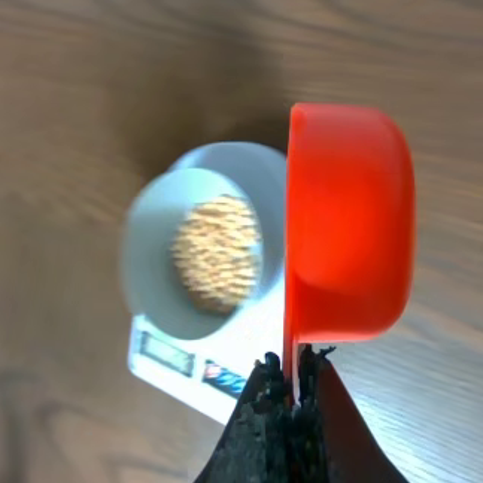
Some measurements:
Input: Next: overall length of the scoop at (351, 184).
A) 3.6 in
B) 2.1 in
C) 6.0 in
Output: B
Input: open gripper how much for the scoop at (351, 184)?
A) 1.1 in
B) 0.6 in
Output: A
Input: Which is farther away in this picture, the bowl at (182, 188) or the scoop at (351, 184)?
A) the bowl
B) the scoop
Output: A
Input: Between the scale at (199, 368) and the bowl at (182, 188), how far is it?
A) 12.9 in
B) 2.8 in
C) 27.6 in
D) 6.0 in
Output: D
